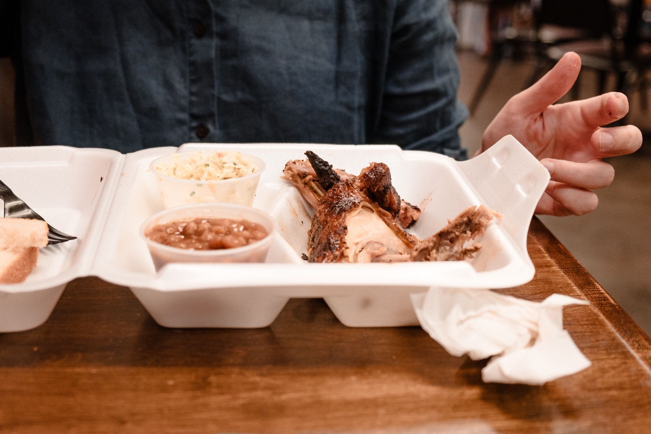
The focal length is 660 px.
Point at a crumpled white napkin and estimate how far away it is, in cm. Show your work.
Location: (503, 333)
Endpoints: (412, 303), (589, 360)
Apparent span = √((589 − 412)² + (360 − 303)²) = 186 px
Physical span ≈ 9.4 cm
Distance from the camera = focal length × physical span / apparent span = 660 × 9.4 / 186 = 33.4 cm
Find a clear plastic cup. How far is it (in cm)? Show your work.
Location: (209, 255)
Endpoints: (140, 237), (274, 231)
Apparent span = √((274 − 140)² + (237 − 231)²) = 134 px
Physical span ≈ 7.3 cm
Distance from the camera = focal length × physical span / apparent span = 660 × 7.3 / 134 = 36.0 cm
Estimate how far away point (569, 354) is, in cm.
32.2
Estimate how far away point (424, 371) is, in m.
0.344
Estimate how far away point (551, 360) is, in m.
0.323
